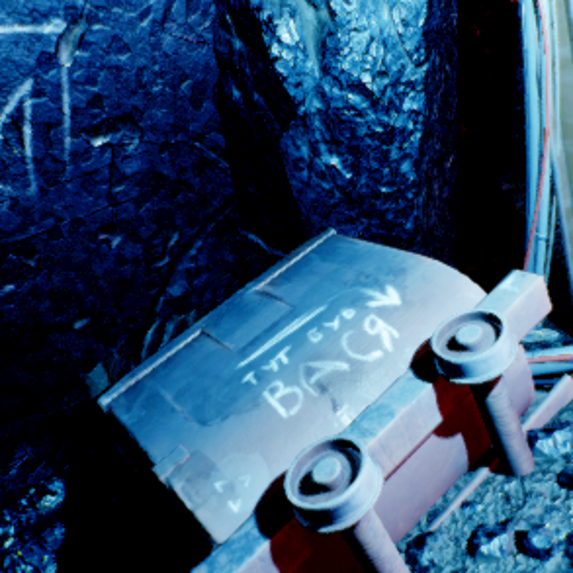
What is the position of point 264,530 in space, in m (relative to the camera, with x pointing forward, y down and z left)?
(1.90, 0.73, 0.05)

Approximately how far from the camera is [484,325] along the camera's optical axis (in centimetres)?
209

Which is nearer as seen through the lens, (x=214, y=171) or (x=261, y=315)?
(x=261, y=315)

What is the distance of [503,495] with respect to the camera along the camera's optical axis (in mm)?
2226

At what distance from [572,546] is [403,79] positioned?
1.97 m

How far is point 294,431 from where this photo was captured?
83.8 inches

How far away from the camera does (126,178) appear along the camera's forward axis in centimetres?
289

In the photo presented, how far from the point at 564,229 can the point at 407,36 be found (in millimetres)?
1077

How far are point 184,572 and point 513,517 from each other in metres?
1.40

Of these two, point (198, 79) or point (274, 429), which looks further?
point (198, 79)

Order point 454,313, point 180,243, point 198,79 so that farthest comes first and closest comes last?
point 180,243 → point 198,79 → point 454,313

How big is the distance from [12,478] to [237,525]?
4.58 ft

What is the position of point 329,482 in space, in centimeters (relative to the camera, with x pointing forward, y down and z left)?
(179, 56, -13)

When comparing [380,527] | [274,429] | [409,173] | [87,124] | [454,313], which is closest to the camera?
[380,527]

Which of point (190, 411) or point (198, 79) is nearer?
point (190, 411)

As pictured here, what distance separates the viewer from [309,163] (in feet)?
9.62

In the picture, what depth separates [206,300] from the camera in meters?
3.73

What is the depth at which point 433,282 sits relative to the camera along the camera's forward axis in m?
2.42

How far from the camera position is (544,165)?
2.50 metres

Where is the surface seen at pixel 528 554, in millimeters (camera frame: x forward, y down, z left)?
(1970, 873, -798)

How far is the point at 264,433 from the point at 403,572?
642 mm

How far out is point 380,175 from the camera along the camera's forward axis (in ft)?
9.69

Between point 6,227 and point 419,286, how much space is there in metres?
1.69
